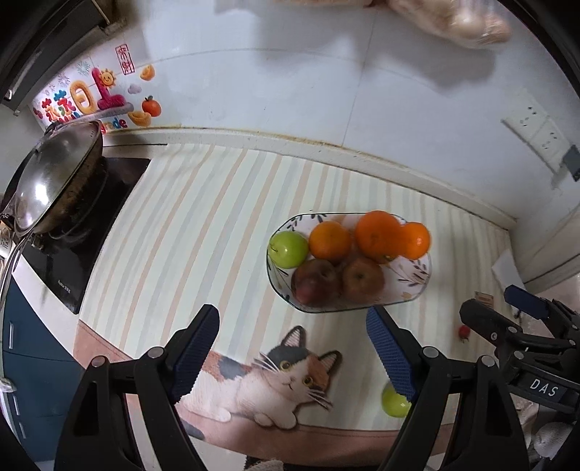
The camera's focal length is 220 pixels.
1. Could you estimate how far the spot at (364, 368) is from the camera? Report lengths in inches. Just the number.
11.3
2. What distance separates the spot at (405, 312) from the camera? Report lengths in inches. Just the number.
12.8
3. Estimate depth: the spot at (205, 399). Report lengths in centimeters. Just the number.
25.5
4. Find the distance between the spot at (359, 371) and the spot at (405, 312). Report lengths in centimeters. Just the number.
12.3
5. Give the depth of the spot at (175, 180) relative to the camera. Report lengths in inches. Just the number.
16.3
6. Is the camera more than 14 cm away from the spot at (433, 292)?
yes
